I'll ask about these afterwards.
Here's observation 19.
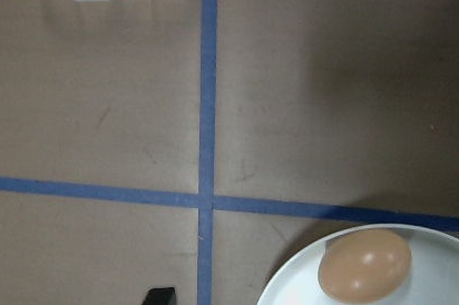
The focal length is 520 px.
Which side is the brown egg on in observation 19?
right
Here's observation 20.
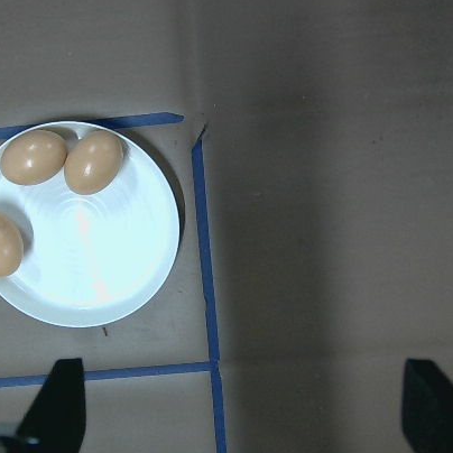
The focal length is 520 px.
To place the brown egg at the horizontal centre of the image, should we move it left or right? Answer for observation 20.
right
